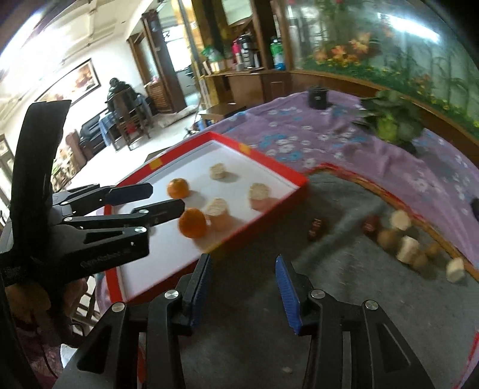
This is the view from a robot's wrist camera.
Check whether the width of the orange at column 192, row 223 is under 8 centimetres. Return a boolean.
True

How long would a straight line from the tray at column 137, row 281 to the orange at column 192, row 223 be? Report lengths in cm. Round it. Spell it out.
Ten centimetres

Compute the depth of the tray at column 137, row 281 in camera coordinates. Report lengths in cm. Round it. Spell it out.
Nineteen centimetres

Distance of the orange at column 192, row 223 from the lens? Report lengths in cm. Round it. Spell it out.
Nineteen centimetres

